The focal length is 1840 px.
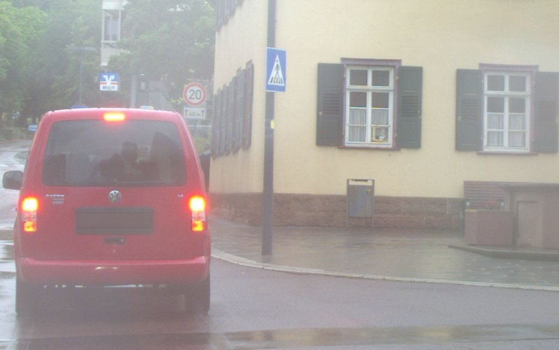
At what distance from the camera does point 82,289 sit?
16353 millimetres

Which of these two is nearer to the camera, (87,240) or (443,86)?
(87,240)

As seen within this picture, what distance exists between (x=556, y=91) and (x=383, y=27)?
11.6 feet

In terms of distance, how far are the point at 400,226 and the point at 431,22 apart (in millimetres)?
3894

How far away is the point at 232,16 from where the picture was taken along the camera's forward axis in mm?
45314

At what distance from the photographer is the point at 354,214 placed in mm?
34685

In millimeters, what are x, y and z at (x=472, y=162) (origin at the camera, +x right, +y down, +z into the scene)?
(3672, -240, 34974)

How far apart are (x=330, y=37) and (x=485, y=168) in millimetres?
3836

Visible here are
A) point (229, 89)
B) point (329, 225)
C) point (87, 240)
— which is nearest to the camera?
point (87, 240)

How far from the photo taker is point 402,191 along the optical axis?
34.8 m

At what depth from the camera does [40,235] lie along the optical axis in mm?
15677

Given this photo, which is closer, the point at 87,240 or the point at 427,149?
the point at 87,240

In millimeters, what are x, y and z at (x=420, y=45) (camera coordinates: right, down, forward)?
(2670, -2438, 34947)

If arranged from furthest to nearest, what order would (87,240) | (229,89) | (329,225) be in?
1. (229,89)
2. (329,225)
3. (87,240)

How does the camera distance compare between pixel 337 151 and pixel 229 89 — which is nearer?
pixel 337 151

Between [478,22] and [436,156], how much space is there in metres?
2.67

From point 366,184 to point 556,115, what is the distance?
401cm

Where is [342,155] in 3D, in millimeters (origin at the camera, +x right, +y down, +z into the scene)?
(1178, -367, 34739)

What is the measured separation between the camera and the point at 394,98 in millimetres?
39932

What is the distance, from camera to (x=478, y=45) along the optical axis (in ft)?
115

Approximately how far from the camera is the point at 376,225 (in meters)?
34.6

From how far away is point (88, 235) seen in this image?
1557 centimetres

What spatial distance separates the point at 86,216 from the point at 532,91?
20779 mm
